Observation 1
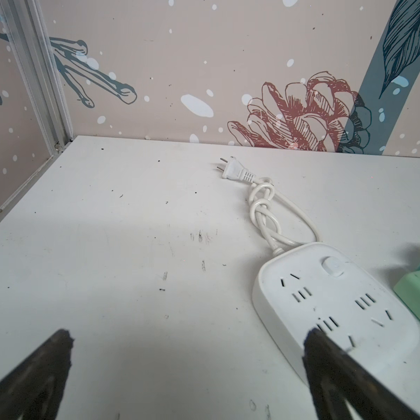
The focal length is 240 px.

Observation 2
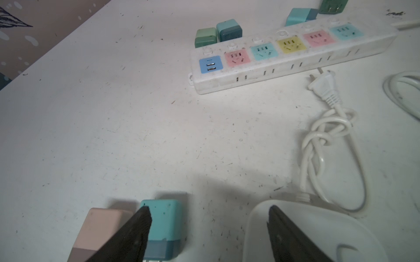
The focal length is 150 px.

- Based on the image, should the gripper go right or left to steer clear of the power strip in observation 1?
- left
